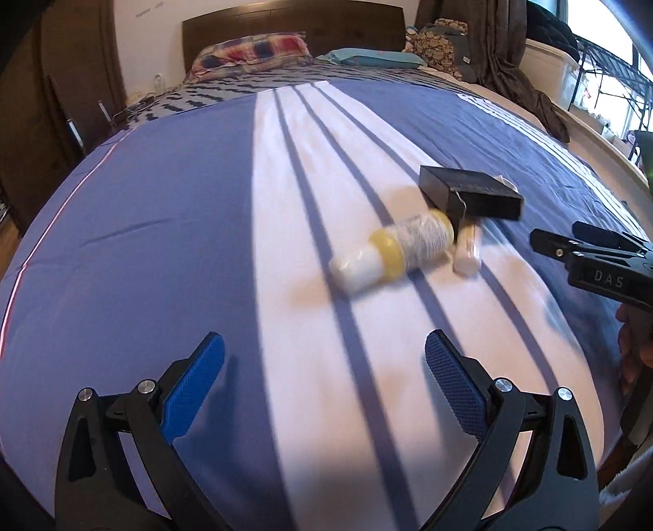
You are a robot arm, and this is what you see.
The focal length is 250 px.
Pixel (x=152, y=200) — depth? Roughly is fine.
22 centimetres.
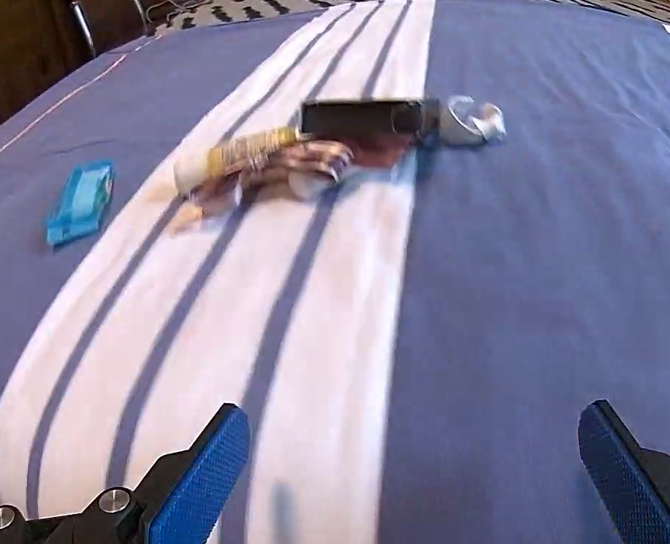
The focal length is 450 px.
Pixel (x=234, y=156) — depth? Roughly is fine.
26 centimetres.
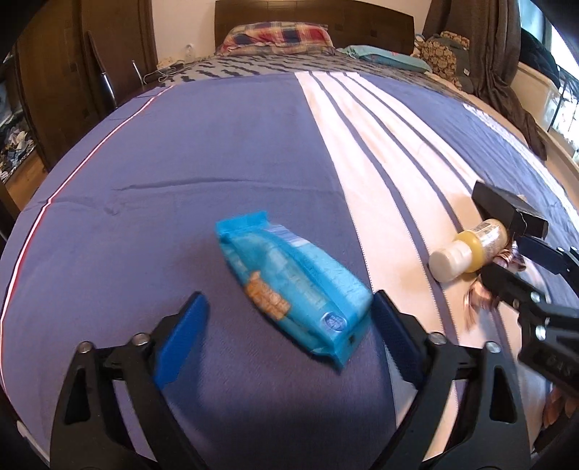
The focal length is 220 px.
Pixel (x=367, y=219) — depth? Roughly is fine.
16 centimetres.
